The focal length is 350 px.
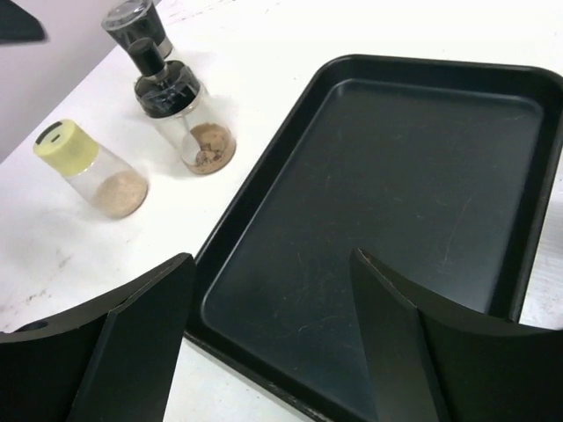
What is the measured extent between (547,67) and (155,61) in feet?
1.215

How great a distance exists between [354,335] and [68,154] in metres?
0.302

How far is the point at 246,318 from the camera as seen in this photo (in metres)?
0.288

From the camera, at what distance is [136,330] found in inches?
3.57

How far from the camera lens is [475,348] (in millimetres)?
51

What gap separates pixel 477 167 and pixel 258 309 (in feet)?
0.737

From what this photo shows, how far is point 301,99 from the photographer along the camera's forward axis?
37.6cm

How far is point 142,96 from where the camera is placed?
0.315 metres

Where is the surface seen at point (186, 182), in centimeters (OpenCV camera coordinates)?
(-11.1, -3.6, 39.6)

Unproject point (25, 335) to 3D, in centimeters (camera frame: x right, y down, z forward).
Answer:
(-4.7, 2.2, 6.3)

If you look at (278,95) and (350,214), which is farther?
(278,95)

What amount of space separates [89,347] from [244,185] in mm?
271

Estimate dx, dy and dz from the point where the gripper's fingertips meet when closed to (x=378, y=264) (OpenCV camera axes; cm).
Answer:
(3.8, -0.2, -2.8)

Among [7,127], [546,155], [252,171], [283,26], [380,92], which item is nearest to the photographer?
[546,155]

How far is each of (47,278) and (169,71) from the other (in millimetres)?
269

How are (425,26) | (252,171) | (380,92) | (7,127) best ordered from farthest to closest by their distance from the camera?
(7,127) → (425,26) → (380,92) → (252,171)

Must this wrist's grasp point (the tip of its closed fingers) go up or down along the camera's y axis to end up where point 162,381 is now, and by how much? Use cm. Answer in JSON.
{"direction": "down", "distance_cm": 3.4}

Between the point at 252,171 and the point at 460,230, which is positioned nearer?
the point at 460,230

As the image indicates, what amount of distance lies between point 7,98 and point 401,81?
64.2cm

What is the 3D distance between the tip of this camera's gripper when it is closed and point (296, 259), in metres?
0.157

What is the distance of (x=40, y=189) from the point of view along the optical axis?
480 millimetres

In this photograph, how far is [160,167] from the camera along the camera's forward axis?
1.392 ft

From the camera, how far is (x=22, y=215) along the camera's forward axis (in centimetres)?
46.1

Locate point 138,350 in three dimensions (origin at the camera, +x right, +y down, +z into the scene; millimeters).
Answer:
(-39, 37, 92)

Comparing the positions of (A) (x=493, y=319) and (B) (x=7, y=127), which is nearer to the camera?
(A) (x=493, y=319)

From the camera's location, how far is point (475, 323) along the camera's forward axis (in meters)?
0.070

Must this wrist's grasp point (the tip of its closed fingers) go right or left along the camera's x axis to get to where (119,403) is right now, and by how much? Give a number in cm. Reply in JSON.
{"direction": "left", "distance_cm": 3.4}
